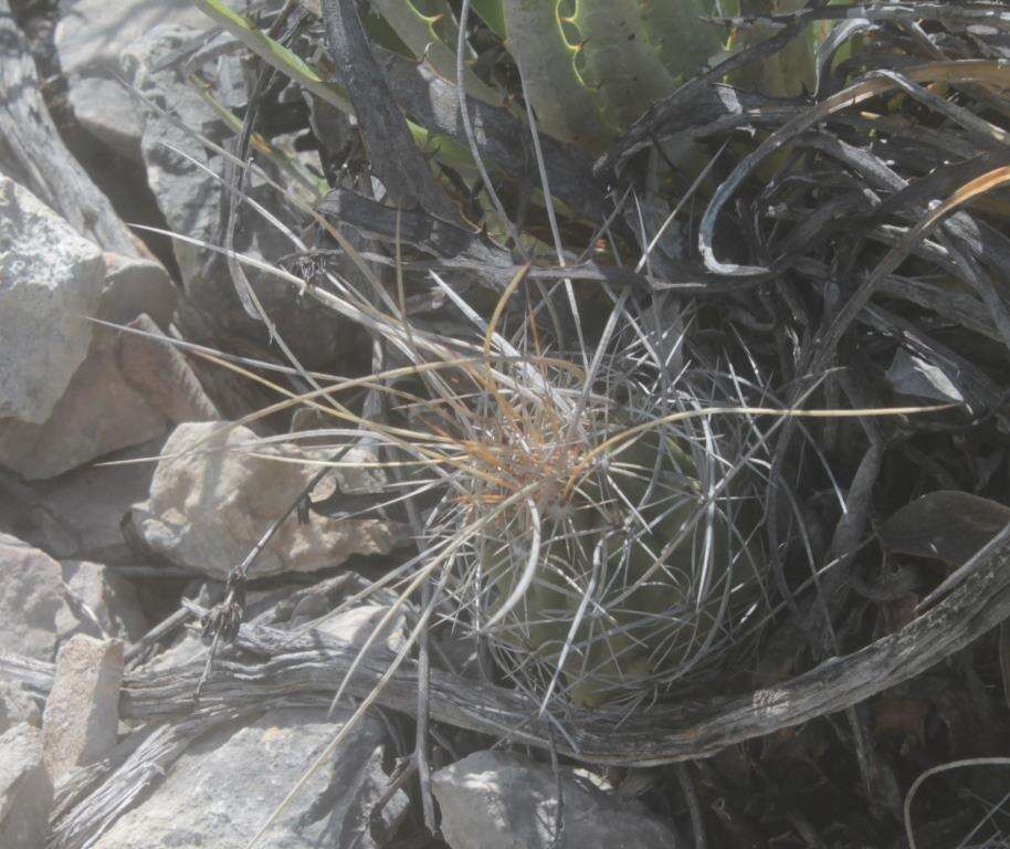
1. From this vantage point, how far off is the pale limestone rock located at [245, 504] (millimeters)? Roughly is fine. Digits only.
587
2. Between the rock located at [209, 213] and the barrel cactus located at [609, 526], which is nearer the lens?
barrel cactus
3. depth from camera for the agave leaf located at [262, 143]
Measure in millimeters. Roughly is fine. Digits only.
582
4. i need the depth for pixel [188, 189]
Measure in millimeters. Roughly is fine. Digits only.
661
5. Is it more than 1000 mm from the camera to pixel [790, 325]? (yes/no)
no
